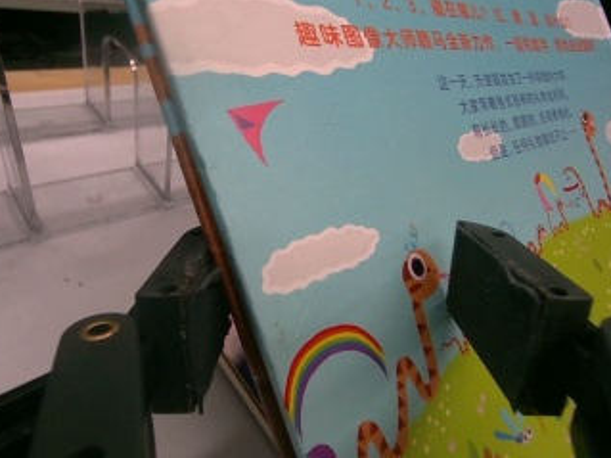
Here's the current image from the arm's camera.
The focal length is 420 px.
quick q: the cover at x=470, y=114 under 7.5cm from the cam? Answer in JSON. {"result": false}
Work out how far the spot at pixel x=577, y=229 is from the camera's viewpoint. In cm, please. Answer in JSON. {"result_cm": 17.0}
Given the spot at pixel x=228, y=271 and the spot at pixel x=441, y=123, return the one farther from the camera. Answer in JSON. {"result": "spot at pixel x=441, y=123"}
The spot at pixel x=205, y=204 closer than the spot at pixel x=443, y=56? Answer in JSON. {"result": true}
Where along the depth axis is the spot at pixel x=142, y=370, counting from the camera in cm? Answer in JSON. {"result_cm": 5.8}
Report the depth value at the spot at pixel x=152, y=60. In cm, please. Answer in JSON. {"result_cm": 7.6}
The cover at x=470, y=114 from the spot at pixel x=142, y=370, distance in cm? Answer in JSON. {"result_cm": 12.3}
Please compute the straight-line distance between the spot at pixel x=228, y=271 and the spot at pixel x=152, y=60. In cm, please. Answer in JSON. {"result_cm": 4.2}
